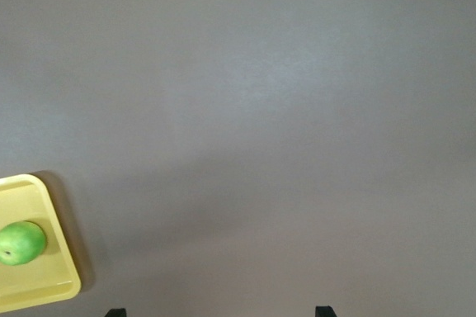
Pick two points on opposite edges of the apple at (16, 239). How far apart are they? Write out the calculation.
Actual span ≈ 7.6 cm
Edge pixels: (10, 225), (28, 262)
Span in pixels = √((28 − 10)² + (262 − 225)²) = 41 px
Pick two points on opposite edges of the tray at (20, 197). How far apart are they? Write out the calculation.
Actual span ≈ 26.7 cm
Edge pixels: (3, 178), (30, 306)
Span in pixels = √((30 − 3)² + (306 − 178)²) = 131 px
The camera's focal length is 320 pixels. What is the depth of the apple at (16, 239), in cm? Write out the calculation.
Distance from the camera = focal length × actual span ÷ span in pixels = 320 × 7.6 ÷ 41 = 59.3 cm
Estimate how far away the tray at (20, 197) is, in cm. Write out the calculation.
Distance from the camera = focal length × actual span ÷ span in pixels = 320 × 26.7 ÷ 131 = 65.2 cm
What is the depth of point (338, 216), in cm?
64.9
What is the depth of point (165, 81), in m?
0.577
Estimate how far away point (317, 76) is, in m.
0.580
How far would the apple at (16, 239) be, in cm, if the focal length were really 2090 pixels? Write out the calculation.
Distance from the camera = focal length × actual span ÷ span in pixels = 2090 × 7.6 ÷ 41 = 387.4 cm
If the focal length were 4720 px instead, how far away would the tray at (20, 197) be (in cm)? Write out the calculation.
Distance from the camera = focal length × actual span ÷ span in pixels = 4720 × 26.7 ÷ 131 = 962.0 cm
